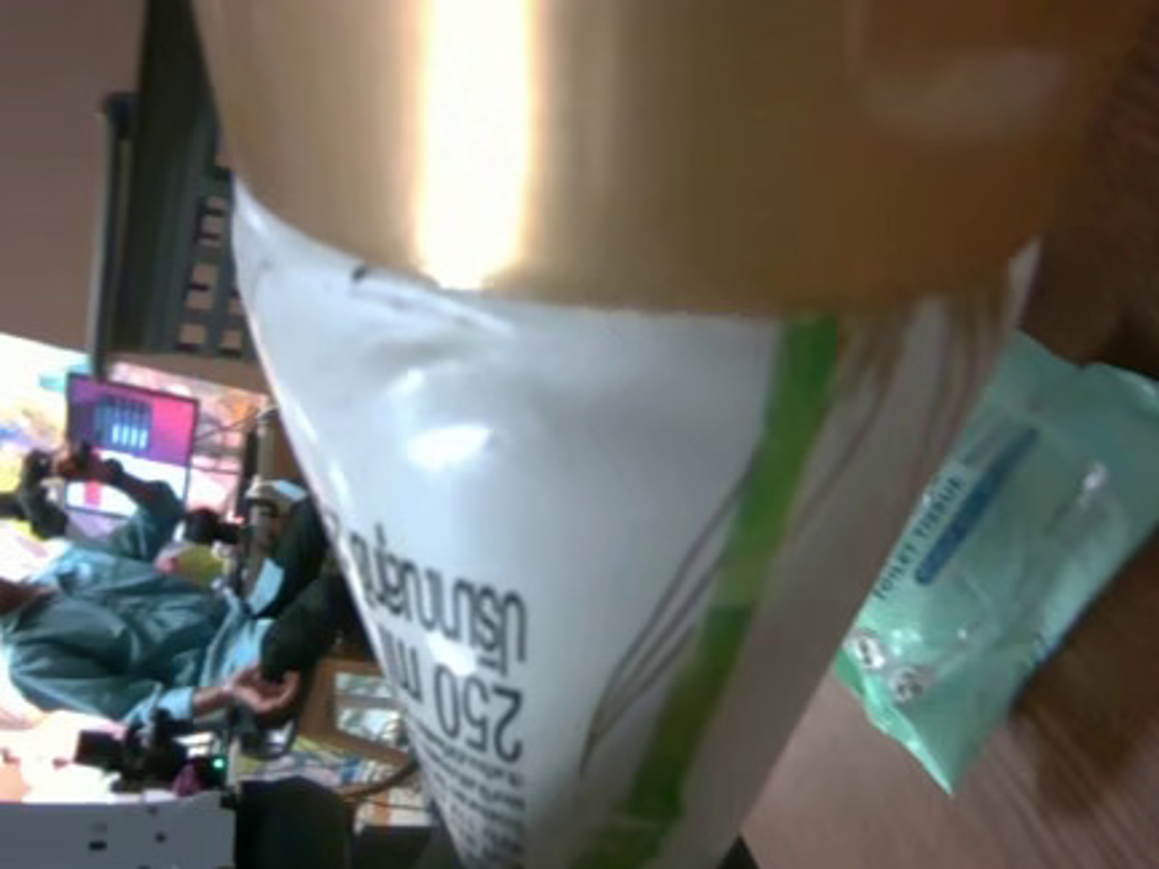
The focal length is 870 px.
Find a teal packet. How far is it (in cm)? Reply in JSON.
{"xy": [1090, 443], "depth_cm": 21.6}
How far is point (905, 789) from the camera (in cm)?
28.3
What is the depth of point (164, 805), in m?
0.471
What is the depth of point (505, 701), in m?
0.062
